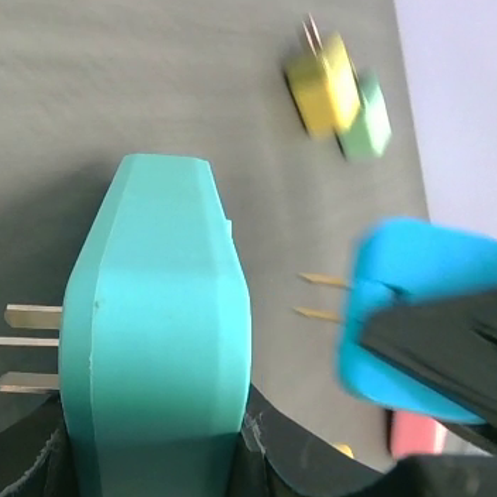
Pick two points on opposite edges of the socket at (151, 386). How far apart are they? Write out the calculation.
True size ≈ 3.1 cm
Endpoints: (61, 386), (249, 386)
Size in the image = 249 - 61 = 188 px
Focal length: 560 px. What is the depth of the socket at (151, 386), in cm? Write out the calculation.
Depth = focal length · true size / size in the image = 560 · 3.1 / 188 = 9.2 cm
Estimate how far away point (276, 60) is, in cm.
31.6
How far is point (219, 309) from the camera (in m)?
0.090
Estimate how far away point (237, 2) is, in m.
0.288
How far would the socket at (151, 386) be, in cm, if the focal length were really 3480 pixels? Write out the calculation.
Depth = focal length · true size / size in the image = 3480 · 3.1 / 188 = 57.4 cm
